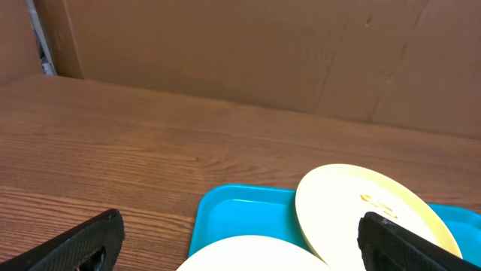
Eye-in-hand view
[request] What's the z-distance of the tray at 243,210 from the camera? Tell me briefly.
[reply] 314 mm or so.
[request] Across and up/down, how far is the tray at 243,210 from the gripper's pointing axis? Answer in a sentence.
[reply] Move the gripper 2 mm to the right and 152 mm down.
